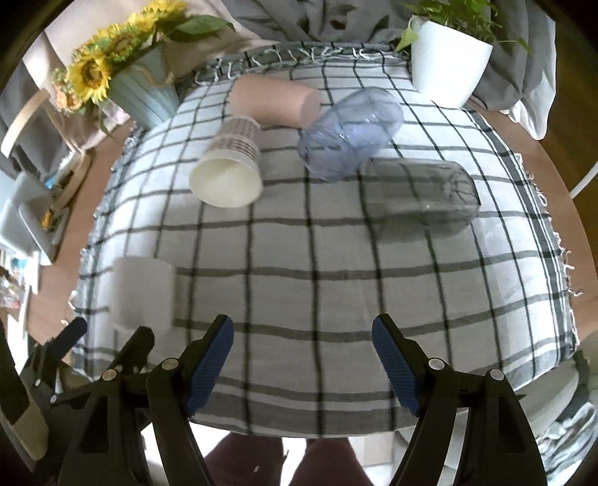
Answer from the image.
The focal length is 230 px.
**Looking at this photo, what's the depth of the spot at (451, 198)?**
About 14.8 cm

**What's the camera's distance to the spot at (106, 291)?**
About 21.5 cm

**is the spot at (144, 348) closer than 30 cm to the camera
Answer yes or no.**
Yes

